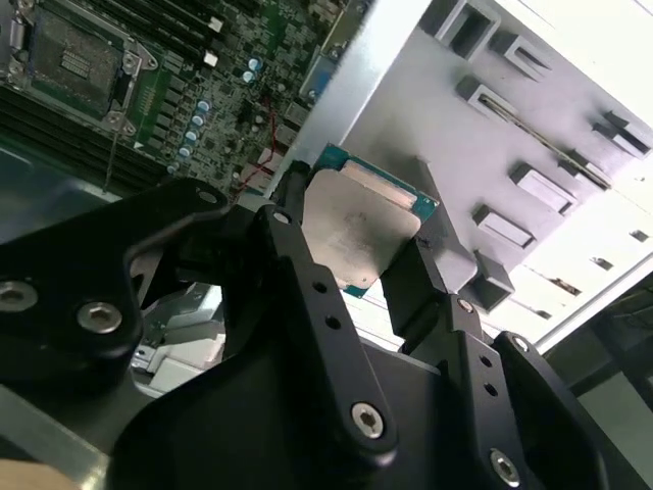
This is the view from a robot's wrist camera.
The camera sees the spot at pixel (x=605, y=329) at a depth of 1462 millimeters.
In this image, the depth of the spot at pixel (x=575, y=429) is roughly 88 millimeters.
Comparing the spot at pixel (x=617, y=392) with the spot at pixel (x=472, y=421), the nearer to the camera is the spot at pixel (x=472, y=421).
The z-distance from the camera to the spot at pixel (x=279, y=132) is 298 millimeters.
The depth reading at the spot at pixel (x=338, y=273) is 155 millimeters.
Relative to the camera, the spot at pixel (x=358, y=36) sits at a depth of 140 millimeters.
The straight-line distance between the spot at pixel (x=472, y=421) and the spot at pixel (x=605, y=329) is 1734 millimeters.
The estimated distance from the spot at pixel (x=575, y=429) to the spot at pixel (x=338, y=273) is 89 millimeters.
